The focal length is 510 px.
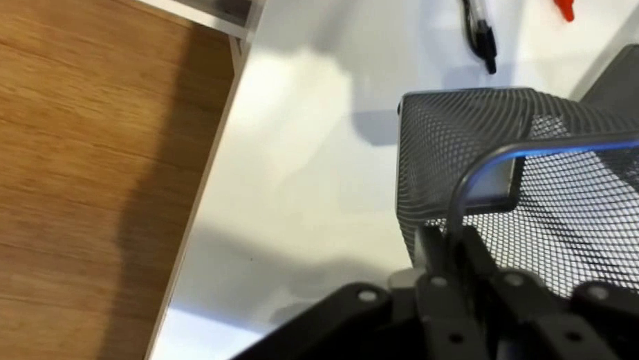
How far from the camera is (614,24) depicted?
0.322 m

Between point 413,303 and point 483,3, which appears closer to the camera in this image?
point 413,303

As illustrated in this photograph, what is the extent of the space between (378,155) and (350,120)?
31 millimetres

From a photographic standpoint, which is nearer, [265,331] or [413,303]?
[413,303]

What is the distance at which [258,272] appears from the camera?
35.7 cm

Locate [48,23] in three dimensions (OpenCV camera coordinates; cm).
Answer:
(-46.7, -27.0, 93.2)

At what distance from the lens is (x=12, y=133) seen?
1.000 meters

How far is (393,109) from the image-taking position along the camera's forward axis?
12.66 inches

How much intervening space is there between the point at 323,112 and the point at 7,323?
1.159 metres

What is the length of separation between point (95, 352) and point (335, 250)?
110.2 cm

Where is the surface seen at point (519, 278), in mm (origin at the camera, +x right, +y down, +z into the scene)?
(51, 25, 124)

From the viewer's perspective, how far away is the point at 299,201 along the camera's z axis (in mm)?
339

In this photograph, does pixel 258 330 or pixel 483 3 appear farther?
pixel 258 330

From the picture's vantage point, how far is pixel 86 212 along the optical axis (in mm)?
1089

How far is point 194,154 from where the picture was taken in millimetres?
1076

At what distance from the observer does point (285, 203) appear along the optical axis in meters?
0.338

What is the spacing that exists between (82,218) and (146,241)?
0.136 m

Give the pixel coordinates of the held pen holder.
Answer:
(573,223)
